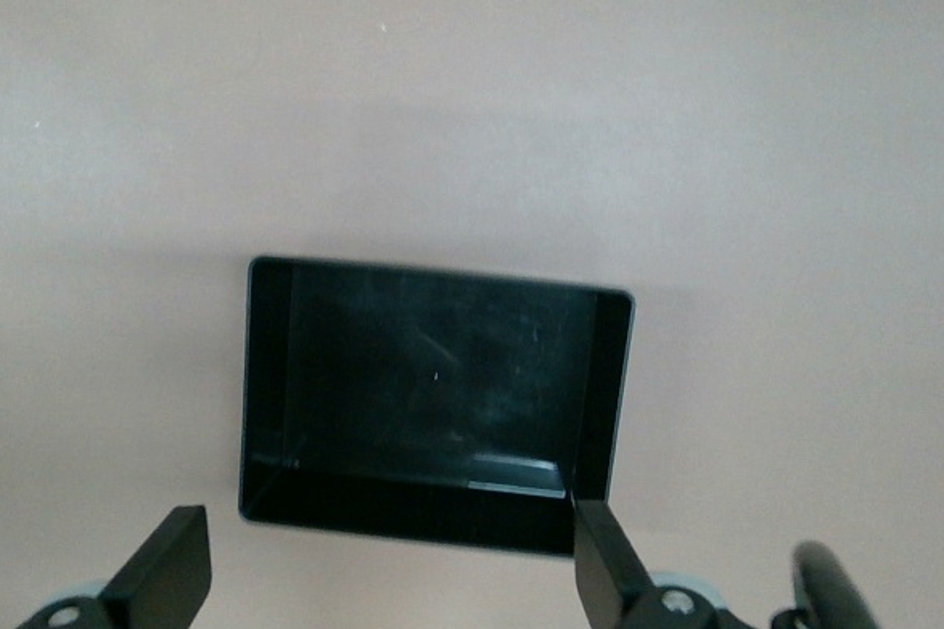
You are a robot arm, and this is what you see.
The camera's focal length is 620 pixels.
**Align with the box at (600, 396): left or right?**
right

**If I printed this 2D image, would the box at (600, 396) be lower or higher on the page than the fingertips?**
higher

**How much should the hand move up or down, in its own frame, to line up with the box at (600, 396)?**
down by 9.0 cm

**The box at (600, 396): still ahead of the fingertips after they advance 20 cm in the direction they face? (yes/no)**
yes

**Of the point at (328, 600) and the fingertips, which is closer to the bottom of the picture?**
the point at (328, 600)

